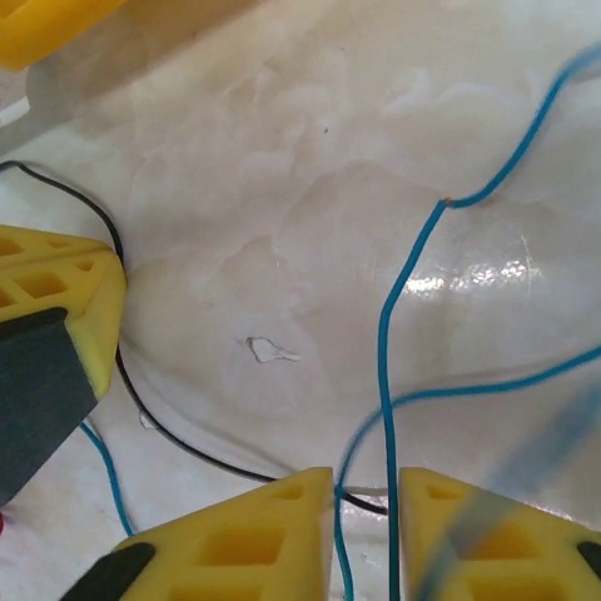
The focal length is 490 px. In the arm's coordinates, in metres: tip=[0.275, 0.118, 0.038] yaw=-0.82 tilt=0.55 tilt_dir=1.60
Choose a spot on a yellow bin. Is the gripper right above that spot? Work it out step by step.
Yellow bin: at (10, 34)
Going straight down, the gripper lands at: (416, 439)
Error right in the picture ≈ -0.084 m
Error up in the picture ≈ 0.095 m
Picture right, in the arm's axes = (cos(yaw), sin(yaw)) = (cos(-0.82), sin(-0.82)) = (0.682, -0.731)
Picture up, in the arm's axes = (-sin(yaw), cos(yaw)) = (0.731, 0.682)
Move = error right × picture right + error up × picture up = -0.084 × (0.682, -0.731) + 0.095 × (0.731, 0.682) = (0.012, 0.126) m
Target = tip + move = (0.275, 0.118) + (0.012, 0.126) = (0.287, 0.244) m
Distance to move = √(0.012² + 0.126²) = 0.127 m
Lined up (within 0.02 m)? 0.127 ≥ 0.02, so no
